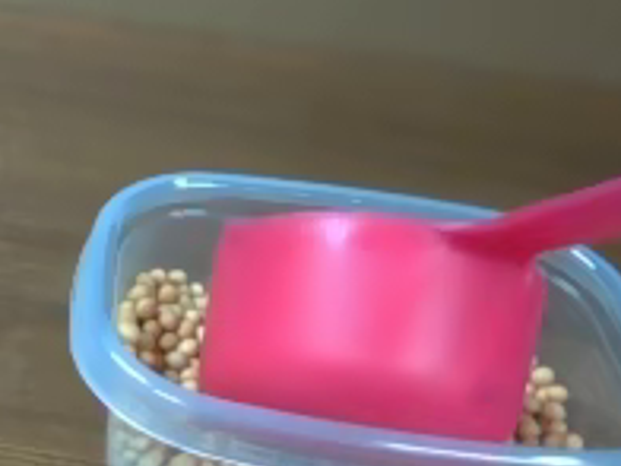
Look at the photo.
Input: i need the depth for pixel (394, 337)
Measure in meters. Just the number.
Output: 0.255
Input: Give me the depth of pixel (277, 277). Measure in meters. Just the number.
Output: 0.263
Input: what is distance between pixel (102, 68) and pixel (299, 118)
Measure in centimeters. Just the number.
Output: 10.6
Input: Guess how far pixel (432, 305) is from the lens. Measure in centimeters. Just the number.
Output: 25.8
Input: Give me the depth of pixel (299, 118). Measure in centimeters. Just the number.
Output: 55.5
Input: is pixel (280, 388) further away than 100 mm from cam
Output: yes
